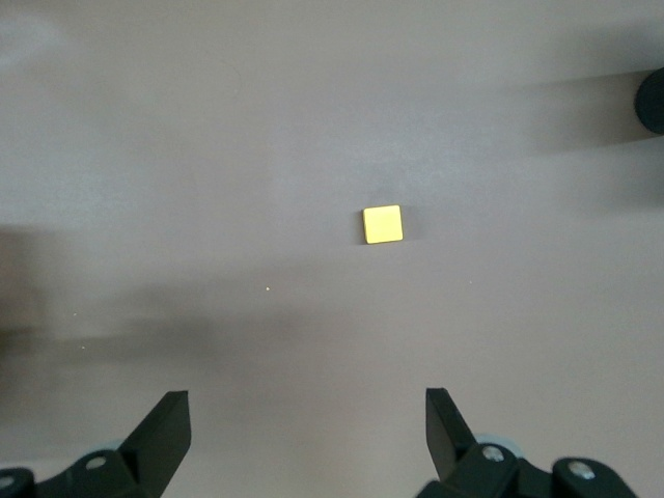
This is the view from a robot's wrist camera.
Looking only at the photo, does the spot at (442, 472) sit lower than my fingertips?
yes
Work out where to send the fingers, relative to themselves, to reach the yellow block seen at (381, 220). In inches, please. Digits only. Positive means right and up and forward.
3.2, 2.2, 16.4
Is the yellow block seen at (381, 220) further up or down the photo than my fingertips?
up
